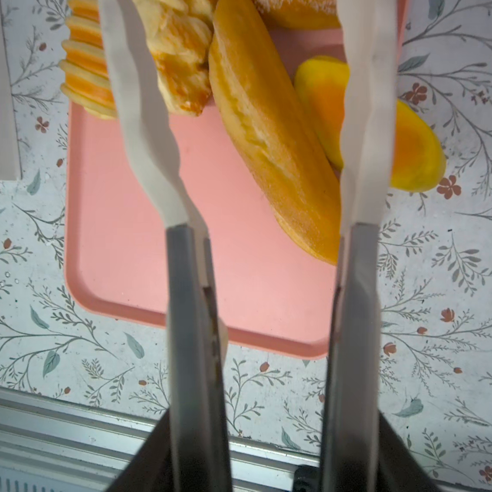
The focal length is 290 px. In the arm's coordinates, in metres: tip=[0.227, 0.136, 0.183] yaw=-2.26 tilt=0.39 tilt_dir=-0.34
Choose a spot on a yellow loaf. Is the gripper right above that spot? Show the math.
Yellow loaf: at (269, 127)
Going straight down, the gripper lands at: (297, 264)
Offset right in the picture ≈ -0.015 m
Offset up in the picture ≈ 0.098 m
Picture right, in the arm's axes = (cos(yaw), sin(yaw)) = (cos(-2.26), sin(-2.26)) = (-0.636, -0.772)
Picture up, in the arm's axes = (-sin(yaw), cos(yaw)) = (0.772, -0.636)
Move = offset right × picture right + offset up × picture up = -0.015 × (-0.636, -0.772) + 0.098 × (0.772, -0.636) = (0.085, -0.051) m
New position = tip + move = (0.227, 0.136) + (0.085, -0.051) = (0.312, 0.085) m
Distance to move = √(0.085² + (-0.051)²) = 0.099 m
Lined up (within 0.02 m)? 0.099 ≥ 0.02, so no
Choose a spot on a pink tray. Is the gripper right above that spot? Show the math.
Pink tray: at (274, 284)
Going straight down, the gripper lands at: (297, 264)
Offset right in the picture ≈ -0.021 m
Offset up in the picture ≈ -0.019 m
Picture right, in the arm's axes = (cos(yaw), sin(yaw)) = (cos(-2.26), sin(-2.26)) = (-0.636, -0.772)
Picture up, in the arm's axes = (-sin(yaw), cos(yaw)) = (0.772, -0.636)
Move = offset right × picture right + offset up × picture up = -0.021 × (-0.636, -0.772) + (-0.019) × (0.772, -0.636) = (-0.001, 0.028) m
New position = tip + move = (0.227, 0.136) + (-0.001, 0.028) = (0.226, 0.164) m
Distance to move = √((-0.001)² + 0.028²) = 0.028 m
Lined up (within 0.02 m)? 0.028 ≥ 0.02, so no
